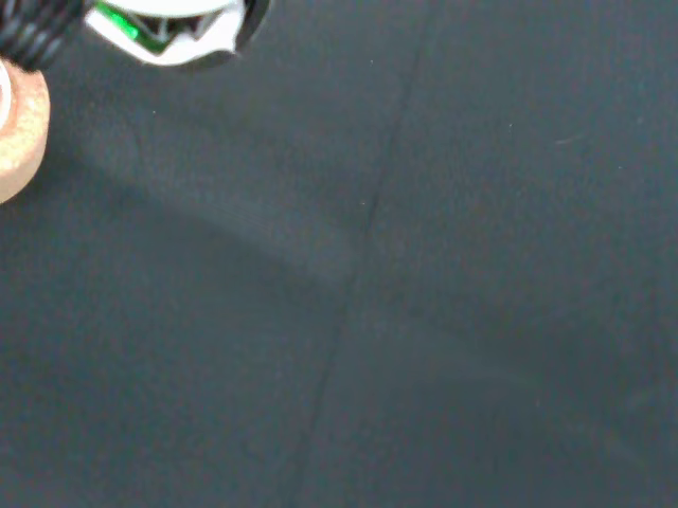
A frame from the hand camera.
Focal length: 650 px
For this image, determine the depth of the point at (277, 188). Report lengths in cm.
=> 33.5 cm
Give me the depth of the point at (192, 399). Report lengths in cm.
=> 28.4 cm
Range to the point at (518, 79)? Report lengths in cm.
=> 44.9 cm
